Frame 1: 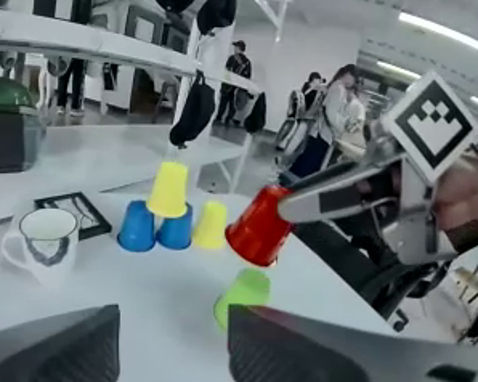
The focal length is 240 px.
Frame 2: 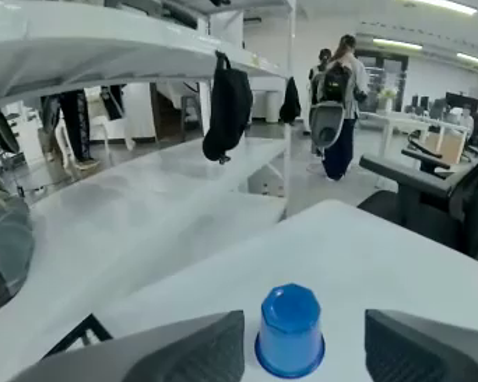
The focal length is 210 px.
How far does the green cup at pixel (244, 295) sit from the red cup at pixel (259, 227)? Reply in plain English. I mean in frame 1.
Around 11.4 cm.
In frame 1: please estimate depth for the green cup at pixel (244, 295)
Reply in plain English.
I'd say 31.0 cm.
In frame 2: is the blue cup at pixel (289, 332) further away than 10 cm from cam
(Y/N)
Y
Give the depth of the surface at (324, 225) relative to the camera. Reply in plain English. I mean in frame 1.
The depth is 128.1 cm.
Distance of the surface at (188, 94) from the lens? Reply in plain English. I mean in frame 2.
183.6 cm from the camera.
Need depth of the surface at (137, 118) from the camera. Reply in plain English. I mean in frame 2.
Estimated at 340.1 cm.
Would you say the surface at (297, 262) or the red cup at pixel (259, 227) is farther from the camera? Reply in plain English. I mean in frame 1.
That would be the surface at (297, 262).
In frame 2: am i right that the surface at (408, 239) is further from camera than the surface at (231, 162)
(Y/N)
N
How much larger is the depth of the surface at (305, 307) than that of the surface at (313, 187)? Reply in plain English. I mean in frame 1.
By about 17.2 cm.
